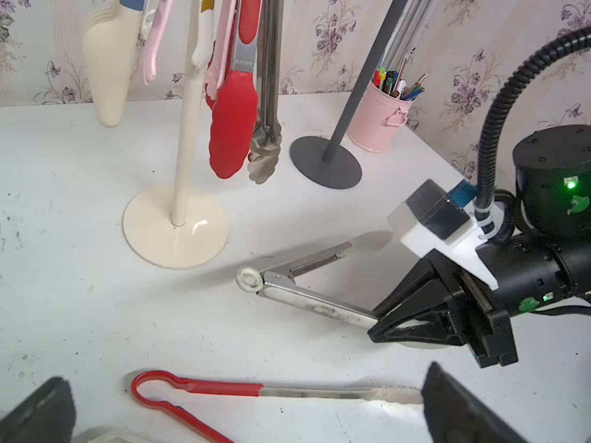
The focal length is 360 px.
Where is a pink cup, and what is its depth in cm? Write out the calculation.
Pixel: (381, 116)
Endpoints: (365, 149), (390, 97)
Apparent size = sqrt((390 - 365)^2 + (149 - 97)^2) = 58 px
Physical size: about 10.9 cm
Distance = focal length * physical size / apparent size = 360 * 10.9 / 58 = 67.7 cm
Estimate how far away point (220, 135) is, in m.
0.27
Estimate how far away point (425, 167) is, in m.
0.75
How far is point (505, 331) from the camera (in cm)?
27.6
